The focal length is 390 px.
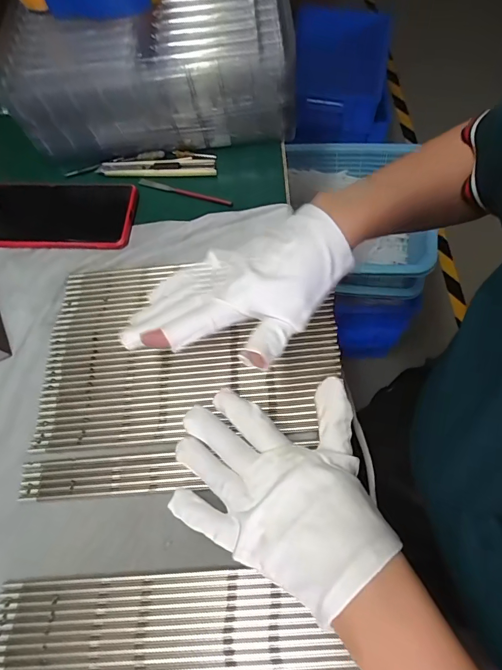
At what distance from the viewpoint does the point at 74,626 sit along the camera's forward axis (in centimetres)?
27.9

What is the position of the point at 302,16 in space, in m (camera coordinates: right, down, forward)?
(0.146, -0.891, 1.078)

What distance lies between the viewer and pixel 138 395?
33.5 cm

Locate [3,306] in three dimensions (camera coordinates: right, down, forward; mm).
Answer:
(-231, -27, 379)

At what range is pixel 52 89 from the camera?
365mm

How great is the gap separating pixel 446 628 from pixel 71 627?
244 mm

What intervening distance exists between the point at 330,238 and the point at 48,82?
302 mm

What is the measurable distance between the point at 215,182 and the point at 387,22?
1153 mm

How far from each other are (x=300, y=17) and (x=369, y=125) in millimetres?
345

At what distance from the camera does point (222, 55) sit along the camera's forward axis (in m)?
0.361

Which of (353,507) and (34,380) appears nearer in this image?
(353,507)

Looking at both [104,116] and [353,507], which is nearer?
[353,507]

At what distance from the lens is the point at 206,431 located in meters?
0.292

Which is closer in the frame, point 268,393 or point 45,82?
point 268,393

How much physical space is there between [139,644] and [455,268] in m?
1.111

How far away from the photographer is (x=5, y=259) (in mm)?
398

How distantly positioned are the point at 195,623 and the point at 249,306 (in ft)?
0.722

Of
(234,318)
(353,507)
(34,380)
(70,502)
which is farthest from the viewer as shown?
(34,380)

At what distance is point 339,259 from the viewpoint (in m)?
0.274

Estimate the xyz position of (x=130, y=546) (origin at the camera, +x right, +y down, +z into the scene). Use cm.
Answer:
(-8.8, 15.6, 29.6)

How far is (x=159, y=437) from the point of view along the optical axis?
0.321 m

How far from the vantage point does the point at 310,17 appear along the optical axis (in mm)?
1086

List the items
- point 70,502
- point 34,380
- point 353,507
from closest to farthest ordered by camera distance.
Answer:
1. point 353,507
2. point 70,502
3. point 34,380
